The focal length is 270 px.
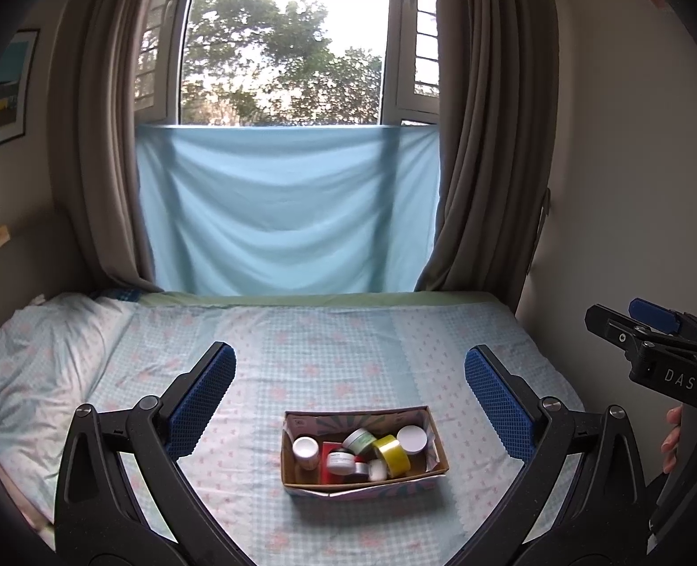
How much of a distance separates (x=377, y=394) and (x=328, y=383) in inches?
5.37

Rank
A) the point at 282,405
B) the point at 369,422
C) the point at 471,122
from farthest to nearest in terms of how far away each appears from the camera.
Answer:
the point at 471,122 > the point at 282,405 > the point at 369,422

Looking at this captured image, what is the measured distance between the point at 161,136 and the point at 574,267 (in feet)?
5.624

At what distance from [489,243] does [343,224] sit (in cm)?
61.7

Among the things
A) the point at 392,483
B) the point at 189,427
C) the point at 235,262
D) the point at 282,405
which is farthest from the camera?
the point at 235,262

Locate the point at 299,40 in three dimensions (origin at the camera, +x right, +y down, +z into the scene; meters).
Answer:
(-0.195, -0.926, 0.728)

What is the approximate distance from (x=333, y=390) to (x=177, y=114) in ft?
3.849

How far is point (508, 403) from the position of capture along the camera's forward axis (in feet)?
0.254

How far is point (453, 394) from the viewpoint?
0.677m

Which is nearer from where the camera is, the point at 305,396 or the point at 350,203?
the point at 305,396

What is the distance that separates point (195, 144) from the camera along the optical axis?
864mm

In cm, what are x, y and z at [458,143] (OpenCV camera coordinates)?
(38.6, -48.3, 81.0)

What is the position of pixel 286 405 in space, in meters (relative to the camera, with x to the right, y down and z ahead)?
(-0.157, 0.313, 0.638)

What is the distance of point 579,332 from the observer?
742 mm

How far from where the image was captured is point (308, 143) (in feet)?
3.074

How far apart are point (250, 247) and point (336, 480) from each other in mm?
958

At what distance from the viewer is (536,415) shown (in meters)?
0.064

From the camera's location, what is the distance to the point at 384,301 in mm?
1022

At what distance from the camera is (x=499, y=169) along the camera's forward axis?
0.829 metres

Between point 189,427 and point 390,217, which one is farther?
point 390,217

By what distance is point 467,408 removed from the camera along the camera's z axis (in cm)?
63.4

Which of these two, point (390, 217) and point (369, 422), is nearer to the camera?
point (369, 422)

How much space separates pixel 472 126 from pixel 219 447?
1167 millimetres
